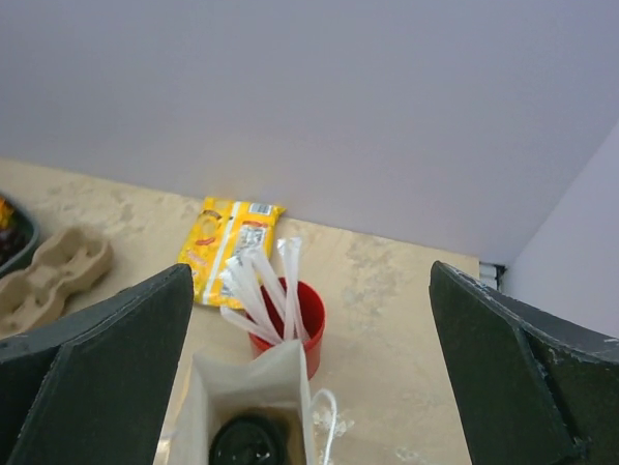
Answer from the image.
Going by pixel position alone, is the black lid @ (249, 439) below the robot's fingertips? Yes
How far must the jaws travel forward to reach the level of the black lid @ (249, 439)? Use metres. 0.021 metres
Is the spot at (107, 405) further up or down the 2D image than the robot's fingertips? Down
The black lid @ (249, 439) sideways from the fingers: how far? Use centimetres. Left by 7.1 centimetres
